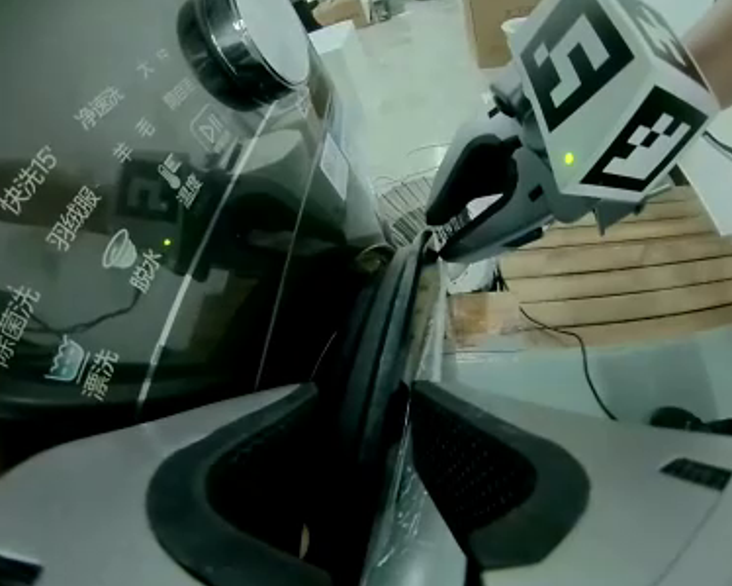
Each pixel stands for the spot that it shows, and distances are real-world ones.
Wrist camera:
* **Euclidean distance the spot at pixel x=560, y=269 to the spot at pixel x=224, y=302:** 112.9 cm
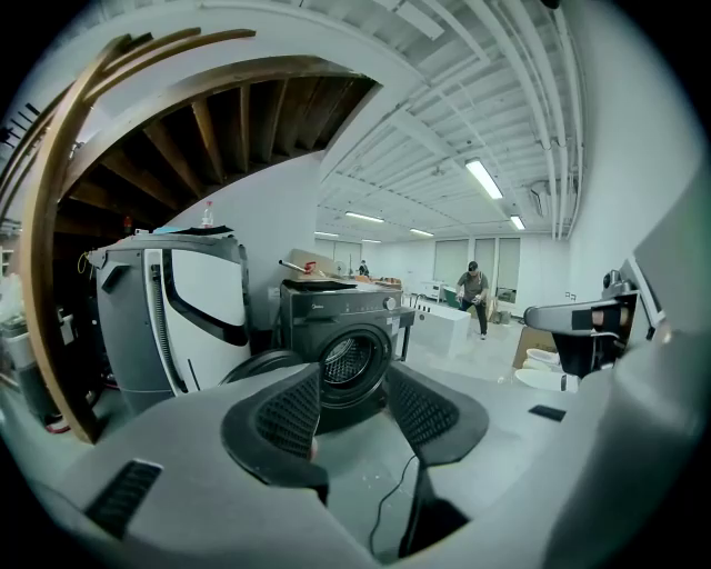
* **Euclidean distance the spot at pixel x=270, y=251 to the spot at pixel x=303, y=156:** 148.8 cm
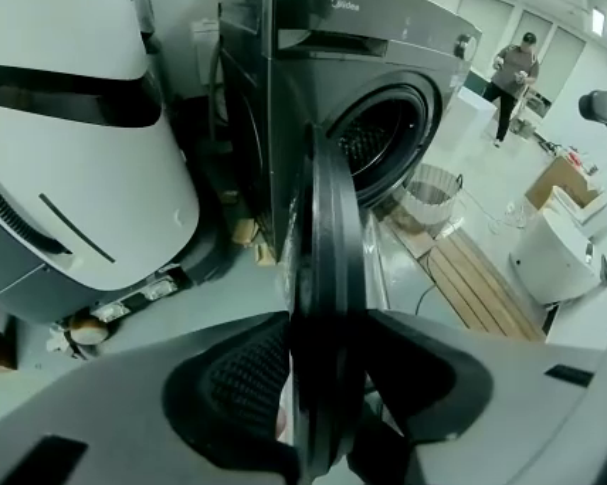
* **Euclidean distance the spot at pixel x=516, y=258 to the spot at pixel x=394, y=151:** 165.5 cm
